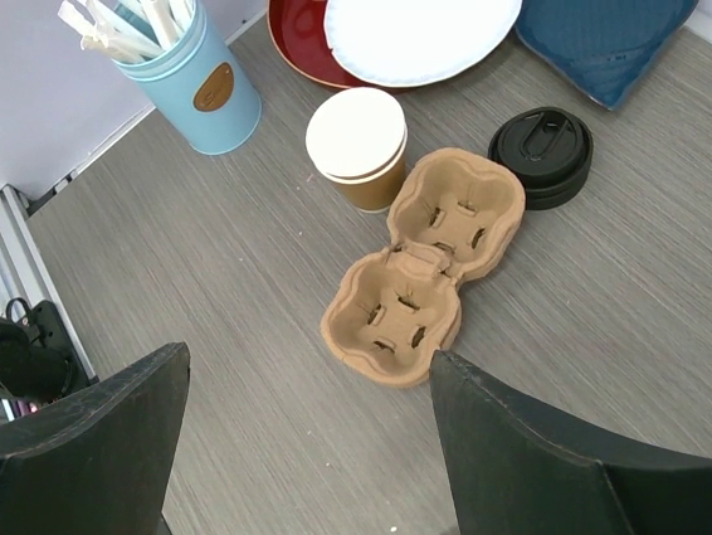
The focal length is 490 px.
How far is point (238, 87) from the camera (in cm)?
54.5
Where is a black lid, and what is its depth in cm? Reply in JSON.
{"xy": [545, 145], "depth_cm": 43.8}
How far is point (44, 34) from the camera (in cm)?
58.4
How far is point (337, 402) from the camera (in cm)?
47.6
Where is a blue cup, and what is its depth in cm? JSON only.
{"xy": [195, 82], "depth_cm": 49.5}
